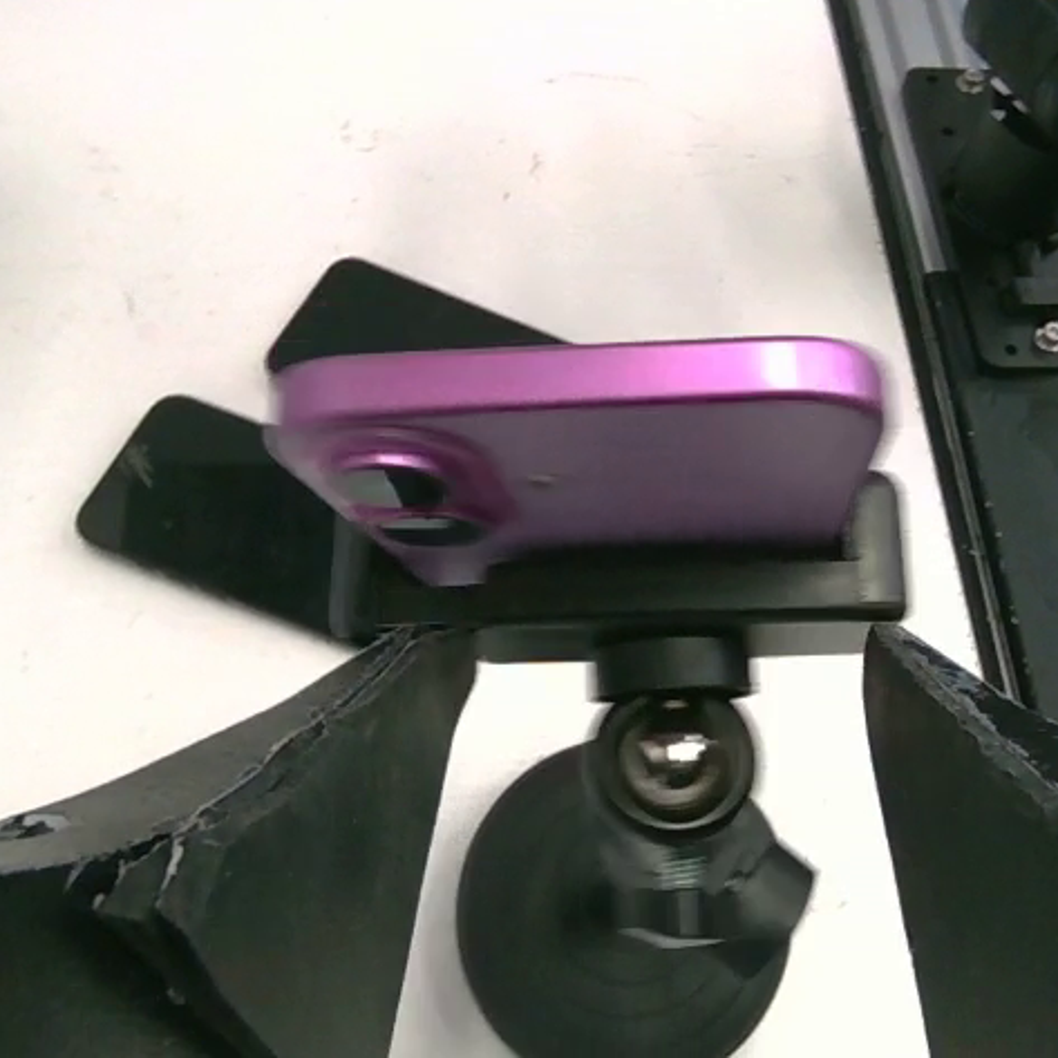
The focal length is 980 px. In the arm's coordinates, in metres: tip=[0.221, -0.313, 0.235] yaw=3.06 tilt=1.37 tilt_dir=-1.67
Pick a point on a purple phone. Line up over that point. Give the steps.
Purple phone: pixel (600, 444)
Going straight down, the gripper lands at: (656, 652)
Error right in the picture ≈ -0.010 m
Error up in the picture ≈ 0.010 m
Picture right, in the arm's axes = (cos(yaw), sin(yaw)) = (cos(3.06), sin(3.06)) = (-0.997, 0.082)
Picture up, in the arm's axes = (-sin(yaw), cos(yaw)) = (-0.082, -0.997)
Move = error right × picture right + error up × picture up = -0.010 × (-0.997, 0.082) + 0.010 × (-0.082, -0.997) = (0.009, -0.011) m
Goal = tip + move = (0.221, -0.313) + (0.009, -0.011) = (0.230, -0.324) m
Distance to move = √(0.009² + (-0.011)²) = 0.014 m
Lined up before moving (within 0.02 m)? 0.014 < 0.02, so yes
